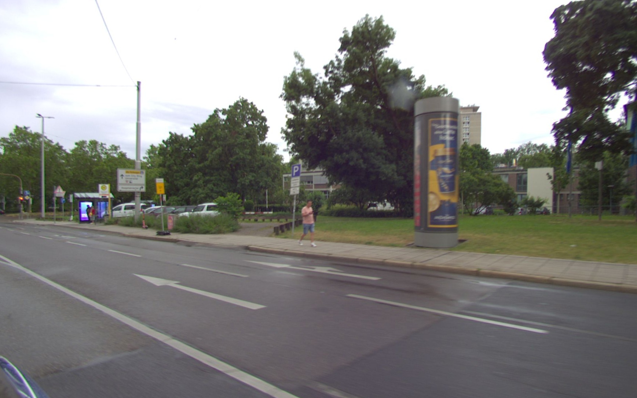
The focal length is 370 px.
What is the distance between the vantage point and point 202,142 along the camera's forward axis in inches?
2465

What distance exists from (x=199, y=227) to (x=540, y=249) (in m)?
16.4

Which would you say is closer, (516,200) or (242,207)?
(242,207)

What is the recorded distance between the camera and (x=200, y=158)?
60402 mm

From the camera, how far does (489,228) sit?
48.1ft

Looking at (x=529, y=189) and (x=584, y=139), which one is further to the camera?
(x=529, y=189)

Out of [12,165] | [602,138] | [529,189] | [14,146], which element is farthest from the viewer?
[14,146]

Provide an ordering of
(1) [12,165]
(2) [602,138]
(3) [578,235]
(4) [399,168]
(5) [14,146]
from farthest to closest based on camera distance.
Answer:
(5) [14,146], (1) [12,165], (4) [399,168], (2) [602,138], (3) [578,235]

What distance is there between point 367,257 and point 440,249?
8.29ft

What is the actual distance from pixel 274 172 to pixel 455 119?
47705 millimetres

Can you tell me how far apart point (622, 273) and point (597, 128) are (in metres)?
14.6

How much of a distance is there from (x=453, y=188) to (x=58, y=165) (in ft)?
244

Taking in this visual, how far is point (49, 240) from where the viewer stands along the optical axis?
64.7 feet

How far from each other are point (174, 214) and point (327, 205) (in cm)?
2267

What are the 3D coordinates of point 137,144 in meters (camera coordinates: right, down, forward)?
(-13.62, -3.95, 27.59)

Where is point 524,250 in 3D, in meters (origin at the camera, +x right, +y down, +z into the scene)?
(5.73, 1.39, 10.16)

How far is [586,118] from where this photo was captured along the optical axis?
61.2ft

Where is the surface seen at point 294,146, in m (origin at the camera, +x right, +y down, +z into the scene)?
(-1.66, -3.46, 25.02)

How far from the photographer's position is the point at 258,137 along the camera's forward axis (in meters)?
61.6

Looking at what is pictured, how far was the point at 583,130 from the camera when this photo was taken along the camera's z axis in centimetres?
1905

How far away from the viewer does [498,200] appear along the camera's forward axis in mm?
34510

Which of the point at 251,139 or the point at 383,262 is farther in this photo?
the point at 251,139

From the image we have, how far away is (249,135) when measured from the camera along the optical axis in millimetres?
59841
